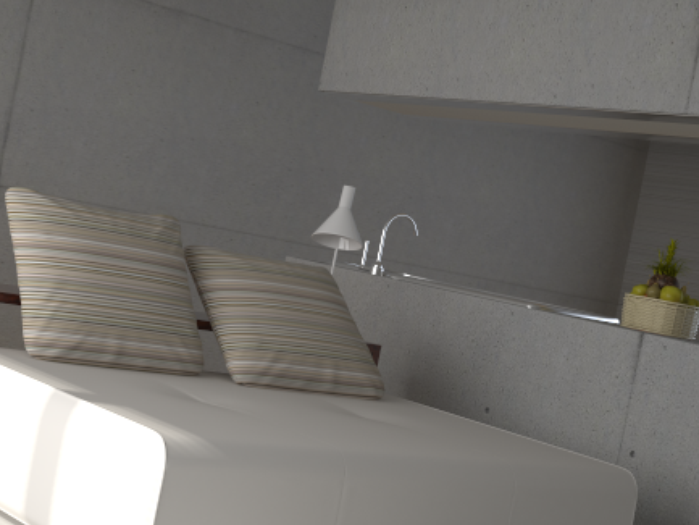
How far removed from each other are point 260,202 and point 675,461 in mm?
3791

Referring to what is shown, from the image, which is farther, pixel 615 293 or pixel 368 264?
pixel 615 293

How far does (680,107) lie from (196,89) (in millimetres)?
3375

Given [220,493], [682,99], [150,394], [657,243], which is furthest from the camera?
[657,243]

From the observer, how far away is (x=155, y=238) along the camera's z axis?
5.60 metres

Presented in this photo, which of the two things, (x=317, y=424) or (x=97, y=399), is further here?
(x=317, y=424)

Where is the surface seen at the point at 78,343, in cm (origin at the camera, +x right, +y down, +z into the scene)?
(-99, 29, 515)

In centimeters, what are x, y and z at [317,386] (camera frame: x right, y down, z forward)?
(-13, 50, 580)

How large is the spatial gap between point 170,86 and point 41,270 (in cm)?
344

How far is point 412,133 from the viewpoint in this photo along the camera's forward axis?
977cm

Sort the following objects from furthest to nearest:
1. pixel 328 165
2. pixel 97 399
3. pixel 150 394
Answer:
pixel 328 165 > pixel 150 394 > pixel 97 399

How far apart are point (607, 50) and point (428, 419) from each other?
1.97 meters

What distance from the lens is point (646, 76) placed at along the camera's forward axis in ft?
20.8

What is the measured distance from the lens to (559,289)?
10953 millimetres

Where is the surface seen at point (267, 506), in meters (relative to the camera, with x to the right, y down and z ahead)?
(-0.24, 0.72, 4.19)

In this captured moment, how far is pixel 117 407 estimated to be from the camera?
4315mm

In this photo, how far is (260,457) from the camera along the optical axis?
4176 millimetres

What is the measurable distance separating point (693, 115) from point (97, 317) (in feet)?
8.87

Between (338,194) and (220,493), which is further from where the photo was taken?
(338,194)

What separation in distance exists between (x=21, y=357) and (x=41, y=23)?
3314 mm

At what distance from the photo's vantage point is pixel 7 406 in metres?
4.60

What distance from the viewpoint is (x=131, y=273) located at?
5.41 m

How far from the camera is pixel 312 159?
30.3 ft
